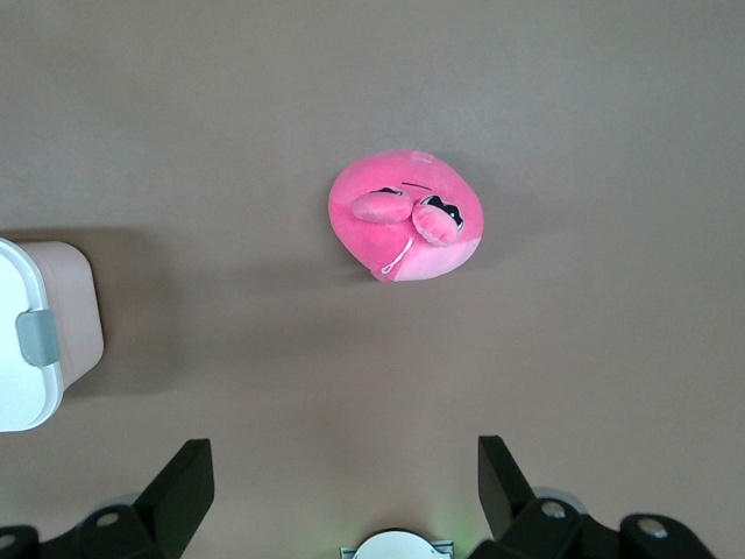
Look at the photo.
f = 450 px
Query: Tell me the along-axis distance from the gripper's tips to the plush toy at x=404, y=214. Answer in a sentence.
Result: The approach depth from the fingertips to the plush toy at x=404, y=214 is about 29.1 centimeters.
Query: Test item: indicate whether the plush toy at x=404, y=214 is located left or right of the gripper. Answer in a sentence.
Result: To bring the tool in line with the plush toy at x=404, y=214, nudge it right.
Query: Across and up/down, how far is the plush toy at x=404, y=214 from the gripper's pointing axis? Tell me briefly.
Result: Move 4.2 centimeters to the right and 9.2 centimeters up.
